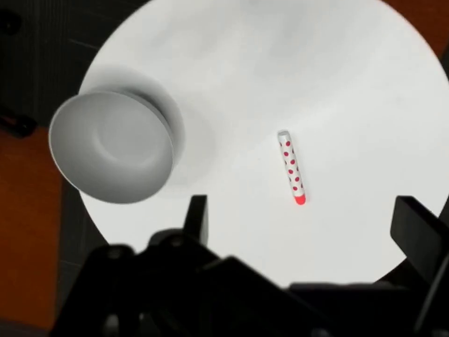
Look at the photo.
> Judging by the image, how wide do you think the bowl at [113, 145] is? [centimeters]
approx. 17.2 centimeters
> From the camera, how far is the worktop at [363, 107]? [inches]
approx. 19.4 inches
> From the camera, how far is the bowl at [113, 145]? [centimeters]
approx. 53.8 centimeters
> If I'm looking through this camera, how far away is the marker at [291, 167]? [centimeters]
approx. 53.3 centimeters
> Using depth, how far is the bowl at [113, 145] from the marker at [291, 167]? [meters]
approx. 0.280 meters
